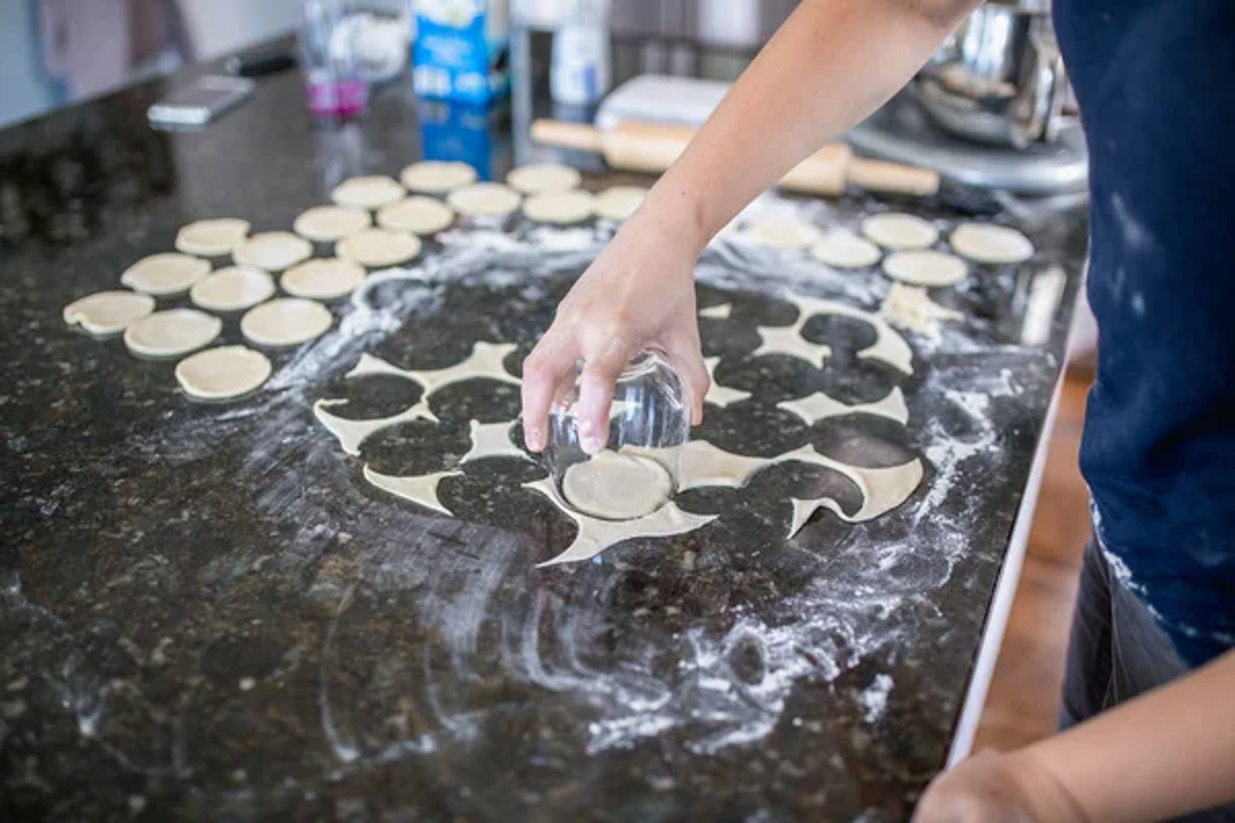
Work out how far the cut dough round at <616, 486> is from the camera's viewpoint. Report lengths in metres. Its depth is about 1.123 metres.
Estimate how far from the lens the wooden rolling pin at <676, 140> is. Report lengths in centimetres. Close to 162.0 centimetres.
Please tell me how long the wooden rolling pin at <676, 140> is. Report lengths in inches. Around 15.8 inches long.
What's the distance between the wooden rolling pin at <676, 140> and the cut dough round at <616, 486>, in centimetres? Close to 59.2 centimetres.
